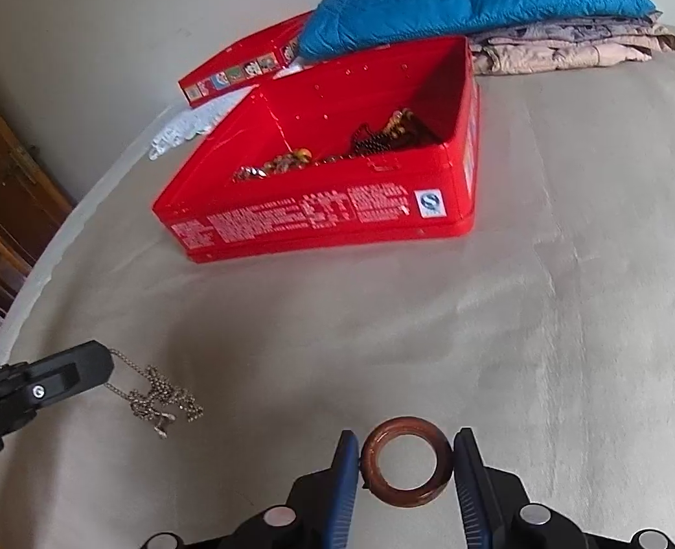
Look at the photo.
- the open red tin located at [309, 215] to the blue quilted jacket located at [471, 1] dist: 371 mm
- lens-to-open red tin located at [309, 215] distance: 268 mm
- the surface at [398, 314] z distance from camera: 225 mm
